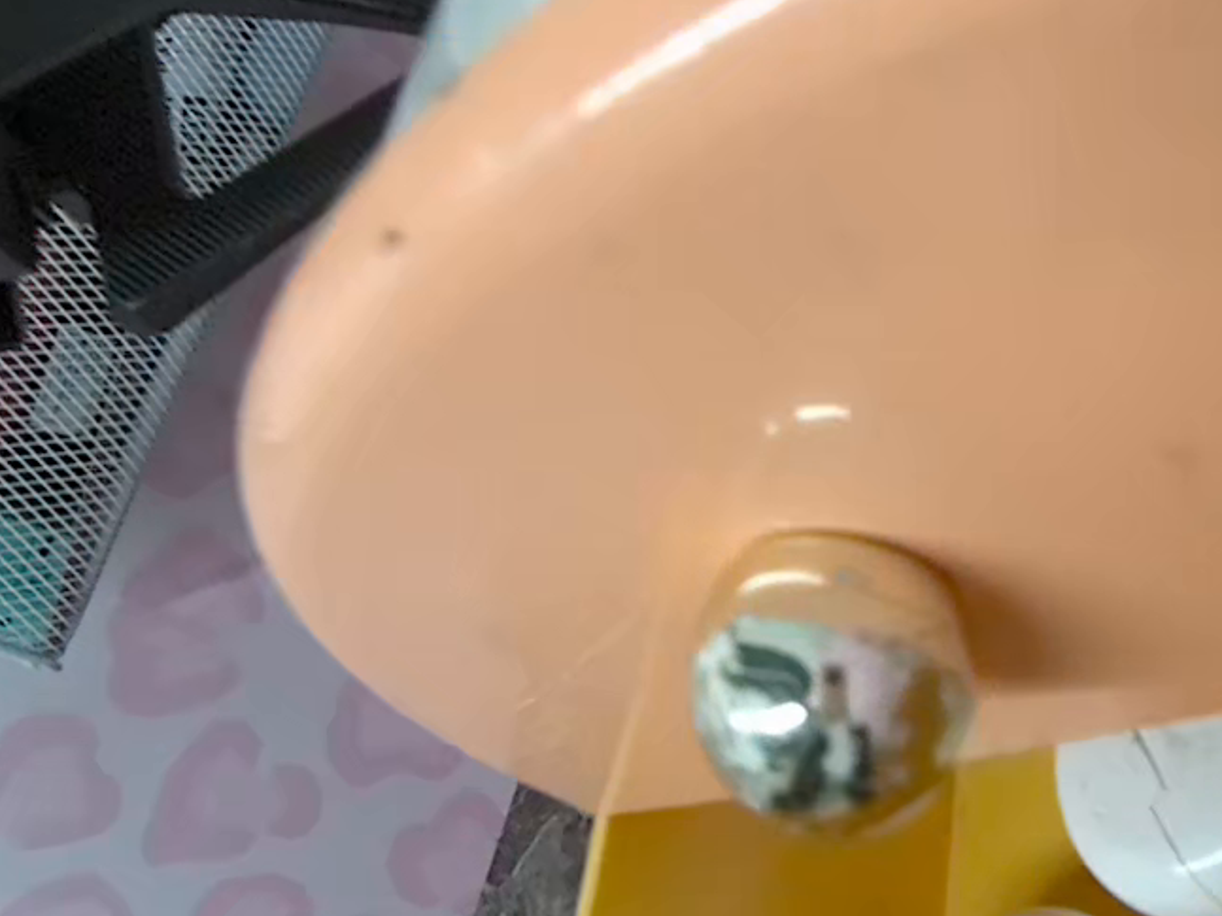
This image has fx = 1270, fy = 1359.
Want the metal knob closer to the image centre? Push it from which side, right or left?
Right

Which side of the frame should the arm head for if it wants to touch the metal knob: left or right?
Right

